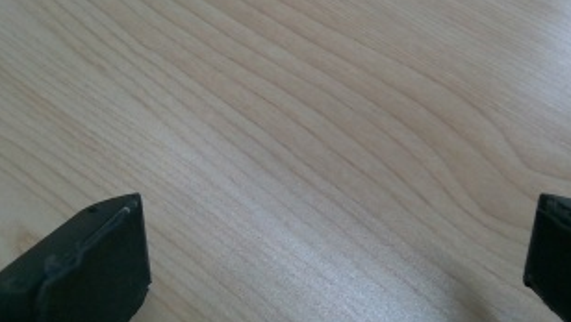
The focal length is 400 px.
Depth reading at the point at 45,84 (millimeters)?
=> 153
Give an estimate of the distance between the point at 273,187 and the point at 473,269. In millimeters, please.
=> 64
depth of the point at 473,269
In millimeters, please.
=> 112
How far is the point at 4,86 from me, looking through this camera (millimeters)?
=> 153
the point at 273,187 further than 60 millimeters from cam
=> yes
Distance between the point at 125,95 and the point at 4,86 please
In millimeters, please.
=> 45
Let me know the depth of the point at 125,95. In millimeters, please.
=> 150
